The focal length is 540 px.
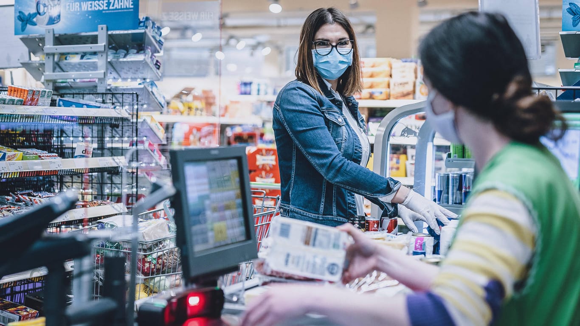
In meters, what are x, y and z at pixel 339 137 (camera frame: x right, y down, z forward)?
(0.22, -0.11, 2.38)

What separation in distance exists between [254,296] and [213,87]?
12.0m

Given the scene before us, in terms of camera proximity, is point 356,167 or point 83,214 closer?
point 356,167

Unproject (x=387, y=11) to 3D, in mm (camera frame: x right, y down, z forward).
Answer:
(1623, -2539, 8984)

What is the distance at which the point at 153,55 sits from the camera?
4.04 m

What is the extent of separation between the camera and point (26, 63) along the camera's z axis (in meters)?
4.10

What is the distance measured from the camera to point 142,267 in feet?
6.81

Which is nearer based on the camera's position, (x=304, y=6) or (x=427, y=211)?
(x=427, y=211)

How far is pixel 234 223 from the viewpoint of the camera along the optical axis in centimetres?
138

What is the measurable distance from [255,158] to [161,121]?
279 centimetres

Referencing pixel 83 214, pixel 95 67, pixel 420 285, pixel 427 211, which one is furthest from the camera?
pixel 95 67

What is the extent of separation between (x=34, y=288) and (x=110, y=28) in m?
1.89

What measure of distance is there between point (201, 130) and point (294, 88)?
3.64 metres

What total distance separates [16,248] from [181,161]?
0.39 m

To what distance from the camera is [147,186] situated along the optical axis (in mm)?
4086

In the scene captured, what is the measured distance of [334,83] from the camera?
2.60 metres

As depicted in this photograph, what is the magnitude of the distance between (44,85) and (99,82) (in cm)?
45

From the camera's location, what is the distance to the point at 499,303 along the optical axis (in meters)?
0.84

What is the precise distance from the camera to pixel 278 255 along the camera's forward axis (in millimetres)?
1240

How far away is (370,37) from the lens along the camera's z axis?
40.9 ft

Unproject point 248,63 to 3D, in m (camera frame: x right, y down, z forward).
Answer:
(-1.20, -2.87, 15.41)

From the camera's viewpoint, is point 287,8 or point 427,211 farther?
point 287,8

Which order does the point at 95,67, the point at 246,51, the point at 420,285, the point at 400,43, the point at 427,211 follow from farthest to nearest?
the point at 246,51
the point at 400,43
the point at 95,67
the point at 427,211
the point at 420,285
